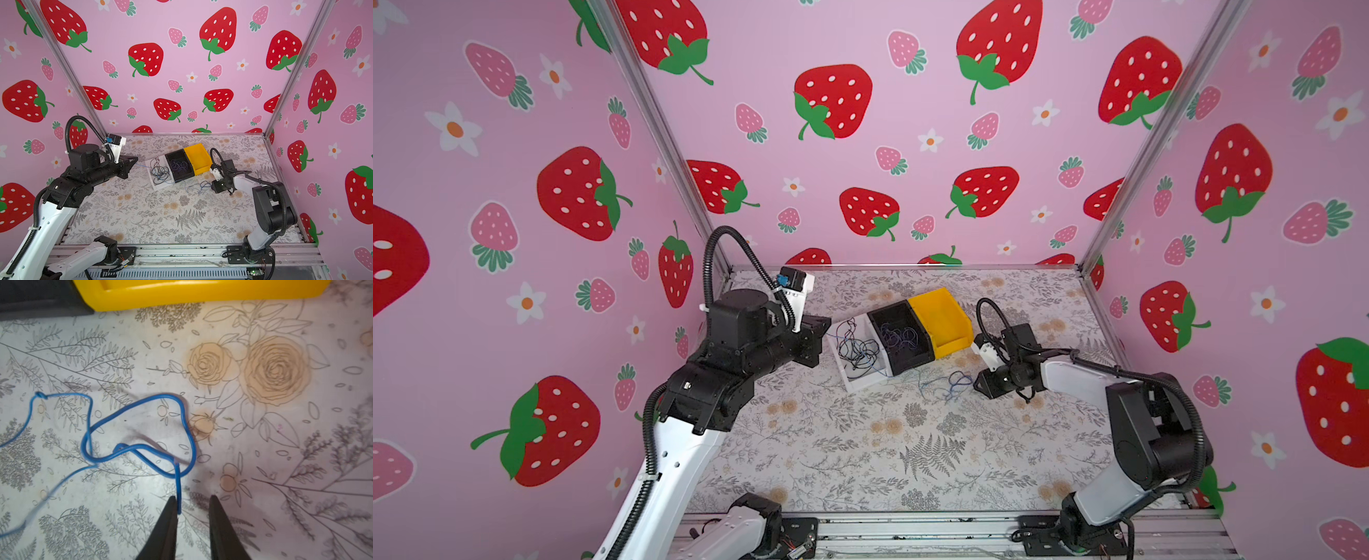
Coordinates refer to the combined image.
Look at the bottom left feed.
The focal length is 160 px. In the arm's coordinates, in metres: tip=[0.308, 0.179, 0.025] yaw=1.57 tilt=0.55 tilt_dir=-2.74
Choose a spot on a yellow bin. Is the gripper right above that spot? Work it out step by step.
Yellow bin: pixel (190, 292)
Spot straight below the gripper: (195, 495)
Offset right in the image ≈ 0.006 m (measured in the arm's xy plane; from this camera angle, the point appears left of the landing spot)
Offset up in the image ≈ 0.105 m
Image right, in the arm's axes = (cos(yaw), sin(yaw)) = (cos(1.57), sin(1.57)) = (0.001, 1.000)
Image up, in the arm's axes = (-sin(yaw), cos(yaw)) = (-1.000, 0.001)
Move = offset right * image right + offset up * image up = 0.006 * (0.001, 1.000) + 0.105 * (-1.000, 0.001) = (-0.105, 0.006) m
Goal = tip + move = (0.308, 0.179) + (-0.105, 0.006) = (0.203, 0.185) m
Distance to move = sqrt((-0.105)^2 + 0.006^2) = 0.105 m
Lined up (within 0.02 m)? 0.105 >= 0.02, so no
